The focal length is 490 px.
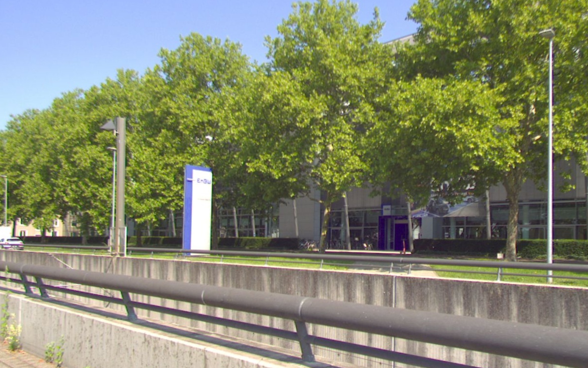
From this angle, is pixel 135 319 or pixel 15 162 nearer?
pixel 135 319

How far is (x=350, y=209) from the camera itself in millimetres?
58603

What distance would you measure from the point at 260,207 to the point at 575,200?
26851mm

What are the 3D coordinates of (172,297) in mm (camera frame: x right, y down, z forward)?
(-4539, 4180, 18782)

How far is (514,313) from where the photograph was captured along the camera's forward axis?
30.4 ft

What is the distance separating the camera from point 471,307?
992 centimetres

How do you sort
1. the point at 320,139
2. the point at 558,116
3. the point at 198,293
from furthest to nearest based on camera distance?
the point at 320,139 > the point at 558,116 > the point at 198,293

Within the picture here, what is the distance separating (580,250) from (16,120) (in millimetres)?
74933

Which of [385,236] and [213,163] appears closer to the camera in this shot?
[213,163]

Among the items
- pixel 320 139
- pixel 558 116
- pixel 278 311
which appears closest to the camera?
pixel 278 311

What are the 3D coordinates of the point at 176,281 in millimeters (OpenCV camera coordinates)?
(-4368, 3571, 18628)

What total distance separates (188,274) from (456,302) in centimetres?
1083

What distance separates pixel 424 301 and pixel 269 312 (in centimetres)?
549

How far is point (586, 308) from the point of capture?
8.32m

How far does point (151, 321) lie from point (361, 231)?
129 feet

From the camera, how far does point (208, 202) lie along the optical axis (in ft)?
114

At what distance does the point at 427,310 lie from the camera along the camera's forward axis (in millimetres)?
10653

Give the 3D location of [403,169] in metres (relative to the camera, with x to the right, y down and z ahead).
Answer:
(5.61, -0.72, 24.78)

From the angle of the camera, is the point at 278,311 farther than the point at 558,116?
No

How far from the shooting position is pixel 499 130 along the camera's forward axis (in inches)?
782

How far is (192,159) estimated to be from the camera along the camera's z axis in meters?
37.4

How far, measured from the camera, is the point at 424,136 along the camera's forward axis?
844 inches

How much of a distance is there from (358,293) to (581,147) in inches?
664
